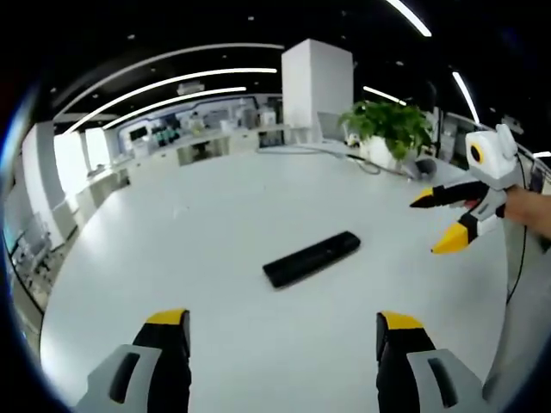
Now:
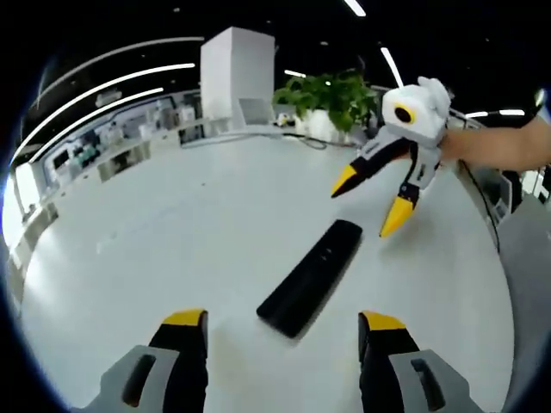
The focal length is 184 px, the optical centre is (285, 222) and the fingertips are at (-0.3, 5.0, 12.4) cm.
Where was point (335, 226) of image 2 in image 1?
[341, 235]
